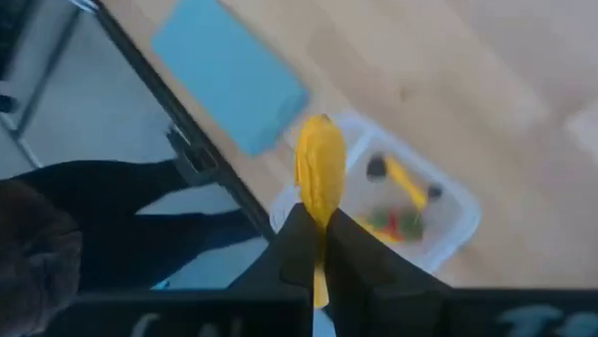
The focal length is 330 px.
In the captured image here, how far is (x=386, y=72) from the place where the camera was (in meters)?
0.366

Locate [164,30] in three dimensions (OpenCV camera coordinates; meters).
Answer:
(-0.191, -0.196, 0.455)

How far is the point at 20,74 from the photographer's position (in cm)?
64.9

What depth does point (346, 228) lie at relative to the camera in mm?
82

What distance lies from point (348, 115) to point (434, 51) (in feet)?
0.373

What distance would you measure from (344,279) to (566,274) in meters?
0.386

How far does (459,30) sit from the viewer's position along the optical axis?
1.087 feet

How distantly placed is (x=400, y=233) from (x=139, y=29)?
18.56 inches

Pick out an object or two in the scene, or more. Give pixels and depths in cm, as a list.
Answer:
- tupperware [404, 201]: 38.8 cm

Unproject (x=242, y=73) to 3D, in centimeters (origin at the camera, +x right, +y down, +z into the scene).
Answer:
(-7.3, -12.3, 42.2)

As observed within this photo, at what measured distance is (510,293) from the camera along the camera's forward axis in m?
0.035

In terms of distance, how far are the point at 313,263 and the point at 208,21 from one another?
436 millimetres

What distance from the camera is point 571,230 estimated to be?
32.5 centimetres

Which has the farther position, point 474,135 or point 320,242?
point 474,135

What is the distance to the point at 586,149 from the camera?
30.8 centimetres

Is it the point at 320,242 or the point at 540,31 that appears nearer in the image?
the point at 320,242

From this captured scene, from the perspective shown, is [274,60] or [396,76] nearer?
[396,76]

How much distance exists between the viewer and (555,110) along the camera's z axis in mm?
316
